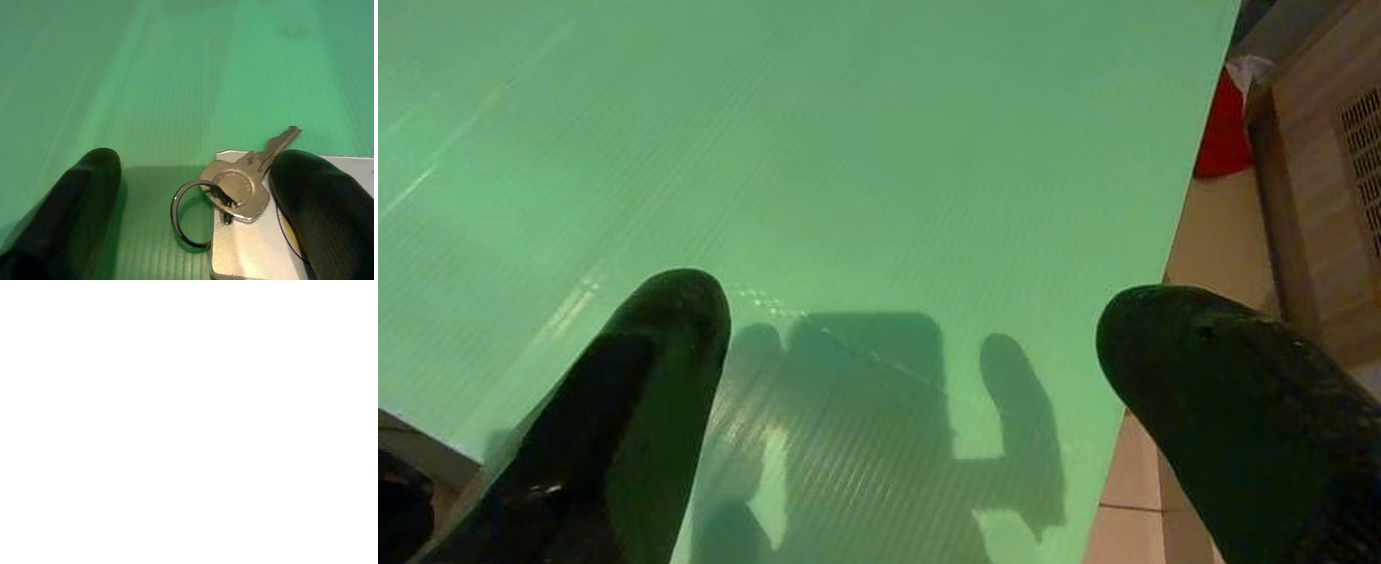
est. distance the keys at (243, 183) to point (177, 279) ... 0.042 m
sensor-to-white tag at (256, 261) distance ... 0.088 m
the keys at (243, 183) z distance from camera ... 0.101 m
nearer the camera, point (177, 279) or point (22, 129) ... Point (177, 279)
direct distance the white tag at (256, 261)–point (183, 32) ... 0.146 m
